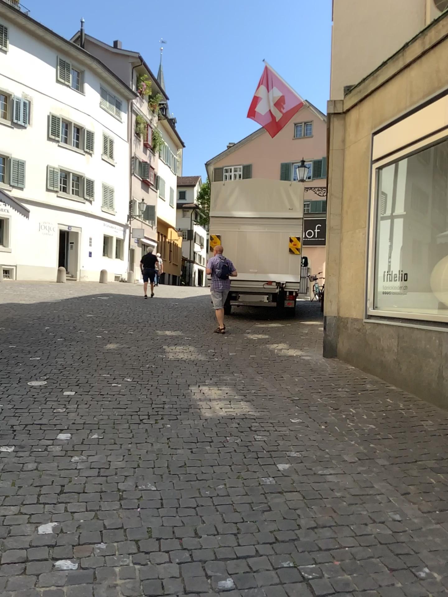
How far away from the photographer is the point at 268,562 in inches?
92.3

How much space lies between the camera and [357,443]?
3922 mm

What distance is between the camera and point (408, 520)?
111 inches

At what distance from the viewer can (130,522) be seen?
262cm

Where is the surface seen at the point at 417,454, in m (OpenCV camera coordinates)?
(1.44, 1.18, 3.71)

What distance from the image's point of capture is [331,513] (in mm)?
2846

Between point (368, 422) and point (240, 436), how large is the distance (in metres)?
1.23

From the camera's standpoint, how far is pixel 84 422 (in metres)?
4.10

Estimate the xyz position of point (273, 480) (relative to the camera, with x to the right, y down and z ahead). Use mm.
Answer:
(312, 1193, 3223)

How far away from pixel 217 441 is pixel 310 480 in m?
0.87

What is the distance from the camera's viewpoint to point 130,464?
3.34 m

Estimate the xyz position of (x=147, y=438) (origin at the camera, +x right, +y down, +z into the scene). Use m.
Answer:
(-0.60, 1.09, 3.82)

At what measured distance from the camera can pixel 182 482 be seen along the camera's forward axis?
3113 millimetres

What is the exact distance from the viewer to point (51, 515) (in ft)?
8.63

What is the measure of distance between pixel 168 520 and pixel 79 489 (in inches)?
24.6
